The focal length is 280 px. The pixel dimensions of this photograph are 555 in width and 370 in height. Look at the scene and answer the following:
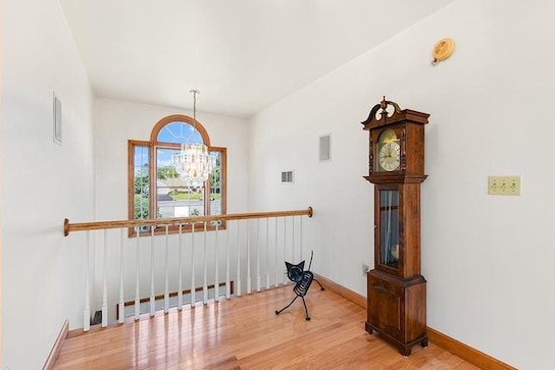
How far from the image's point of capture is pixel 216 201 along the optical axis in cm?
530

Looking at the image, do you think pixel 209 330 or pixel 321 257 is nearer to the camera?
pixel 209 330

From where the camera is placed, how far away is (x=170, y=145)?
194 inches

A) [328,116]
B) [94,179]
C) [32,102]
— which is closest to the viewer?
[32,102]

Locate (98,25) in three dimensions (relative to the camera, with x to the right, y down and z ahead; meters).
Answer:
(-1.47, -1.31, 2.42)

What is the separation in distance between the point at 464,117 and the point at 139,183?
4581mm

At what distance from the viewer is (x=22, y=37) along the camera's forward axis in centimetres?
144

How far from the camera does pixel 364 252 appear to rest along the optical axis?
2682 millimetres

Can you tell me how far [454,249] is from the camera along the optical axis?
192 cm

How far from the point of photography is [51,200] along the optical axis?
6.26 ft

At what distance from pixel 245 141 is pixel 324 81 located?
8.39ft

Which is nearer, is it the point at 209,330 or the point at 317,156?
the point at 209,330

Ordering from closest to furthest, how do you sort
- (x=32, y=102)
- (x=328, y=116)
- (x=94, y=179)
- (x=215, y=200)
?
(x=32, y=102)
(x=328, y=116)
(x=94, y=179)
(x=215, y=200)

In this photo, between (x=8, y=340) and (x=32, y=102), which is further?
(x=32, y=102)

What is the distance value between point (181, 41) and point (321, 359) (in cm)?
286

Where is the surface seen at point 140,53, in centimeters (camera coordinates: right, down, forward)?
(-135, -130, 287)

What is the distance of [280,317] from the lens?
2542 mm

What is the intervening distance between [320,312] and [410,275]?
3.30ft

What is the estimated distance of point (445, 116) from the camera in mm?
1986

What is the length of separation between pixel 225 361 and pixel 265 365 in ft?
0.92

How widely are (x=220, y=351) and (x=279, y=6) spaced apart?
2.55m

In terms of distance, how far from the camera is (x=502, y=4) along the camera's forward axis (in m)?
1.69

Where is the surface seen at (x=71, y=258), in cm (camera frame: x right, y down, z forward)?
(-184, 66, 261)
